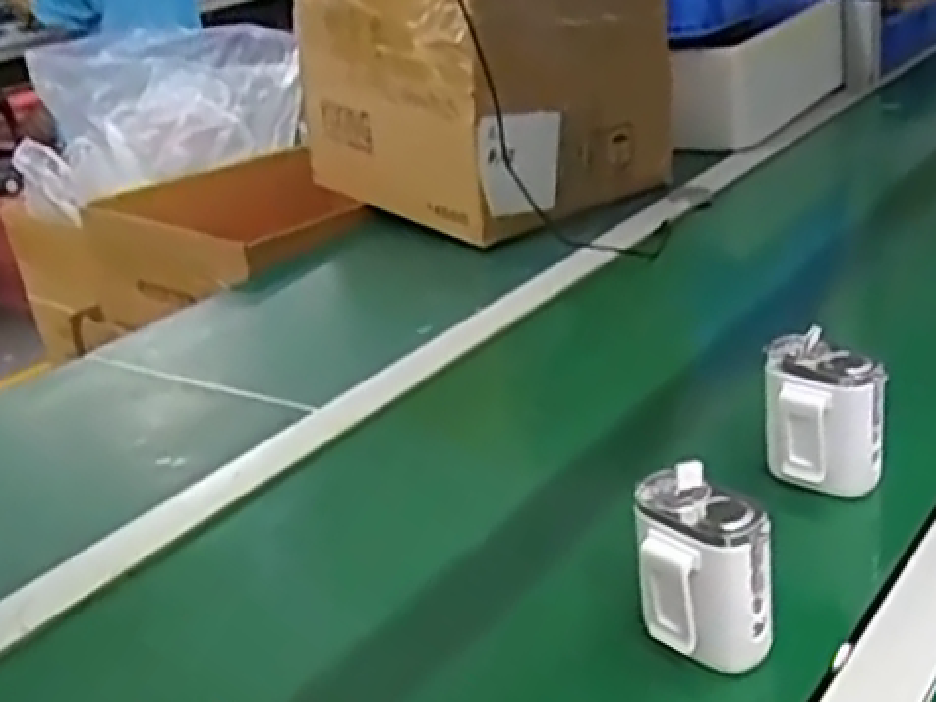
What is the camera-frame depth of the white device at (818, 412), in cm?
68.6
